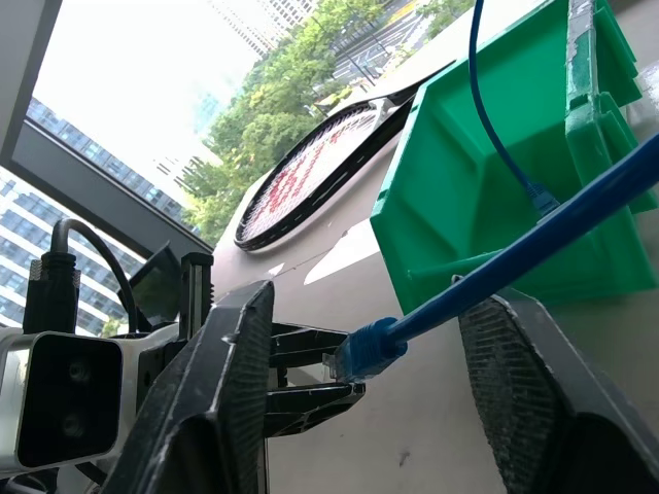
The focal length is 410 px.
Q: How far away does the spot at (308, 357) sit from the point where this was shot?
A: About 18.4cm.
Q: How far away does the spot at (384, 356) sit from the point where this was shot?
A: About 9.5cm.
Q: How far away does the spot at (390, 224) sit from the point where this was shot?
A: About 22.5cm.
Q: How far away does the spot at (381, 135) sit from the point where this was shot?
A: About 49.4cm.
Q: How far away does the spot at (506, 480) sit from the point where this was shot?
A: About 7.4cm.
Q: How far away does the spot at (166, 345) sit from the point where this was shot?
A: About 17.6cm.
